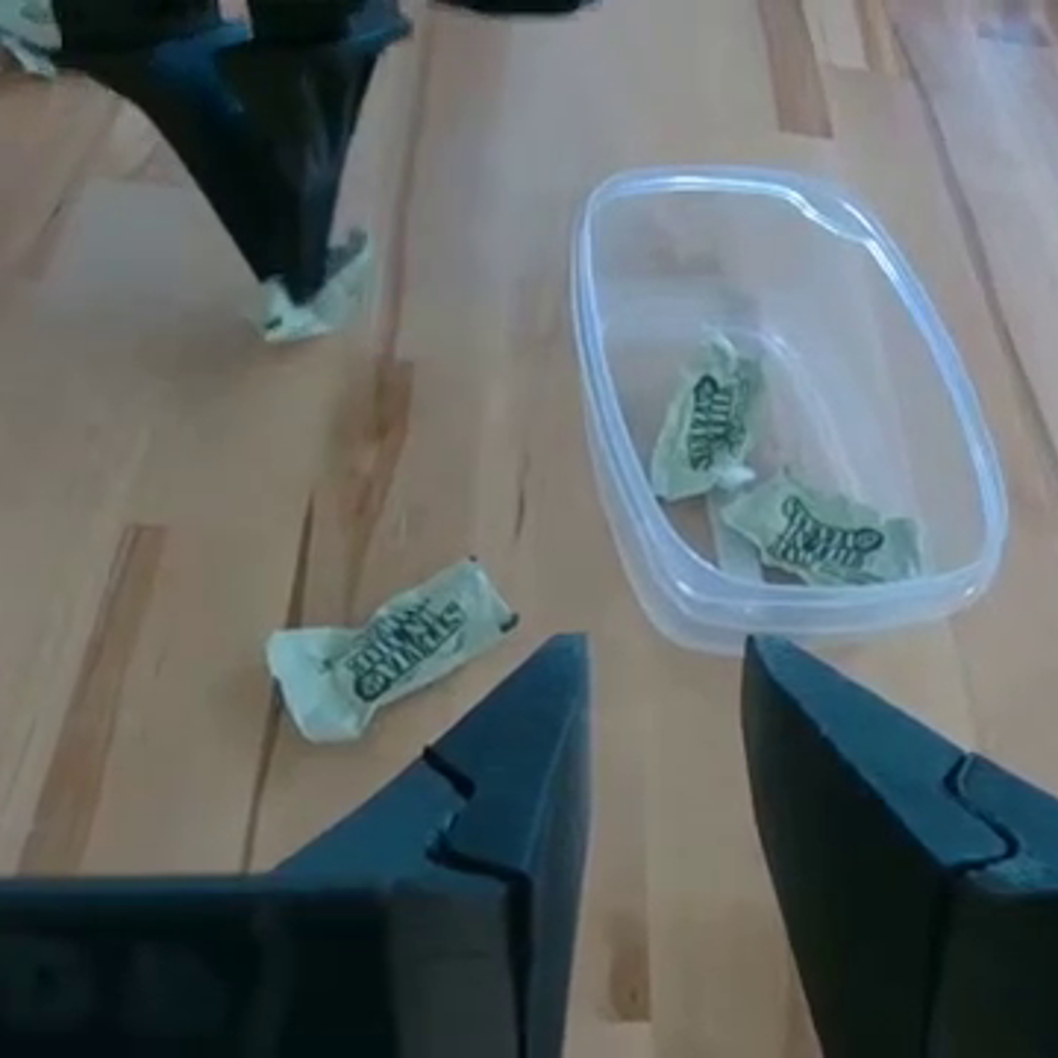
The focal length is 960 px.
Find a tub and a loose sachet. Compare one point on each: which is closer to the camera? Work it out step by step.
Tub: pixel (789, 398), depth: about 29.9 cm
Loose sachet: pixel (392, 648), depth: about 22.5 cm
Comparison: 22.5 < 29.9
Closer: loose sachet
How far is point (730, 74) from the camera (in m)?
0.398
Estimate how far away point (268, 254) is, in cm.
25.9
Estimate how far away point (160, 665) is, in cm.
22.1
